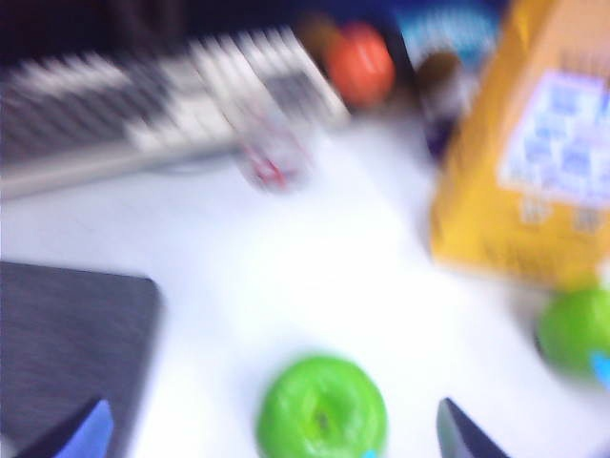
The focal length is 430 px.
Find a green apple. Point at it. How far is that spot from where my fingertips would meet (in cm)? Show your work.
Where the fingertips would meet: at (270, 403), depth ≈ 9.5 cm
Green apple: at (322, 410), depth ≈ 23.8 cm
Ahead = object depth − fingertip depth = 23.8 − 9.5 = 14.3 cm
Right of the fingertips ≈ 1.4 cm
Down from the fingertips ≈ 6.1 cm
Total distance = √(ahead² + right² + down²) = √(14.3² + 1.4² + 6.1²) = 15.6 cm
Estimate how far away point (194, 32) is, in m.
0.549
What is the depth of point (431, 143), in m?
0.528
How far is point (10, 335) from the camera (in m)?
0.284
